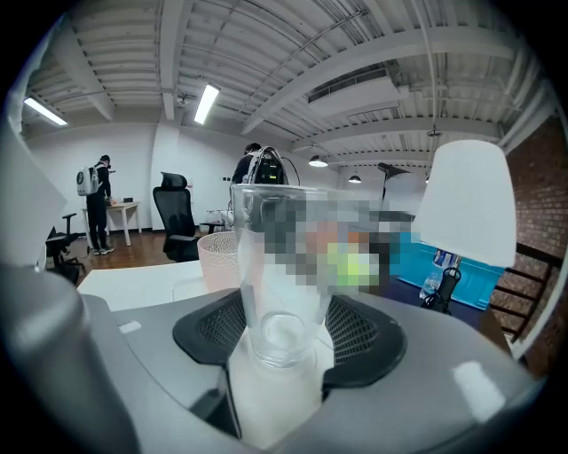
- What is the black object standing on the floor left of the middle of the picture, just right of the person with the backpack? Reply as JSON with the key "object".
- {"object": "office chair"}
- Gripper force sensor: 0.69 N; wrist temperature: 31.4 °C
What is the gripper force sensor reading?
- 0.69 N
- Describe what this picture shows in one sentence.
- A wide-angle view from a gripper shows a clear glass held up close in a white-walled room with tables, office chairs, a white lampshade and people in the background.
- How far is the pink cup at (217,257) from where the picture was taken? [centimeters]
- ~12 centimeters
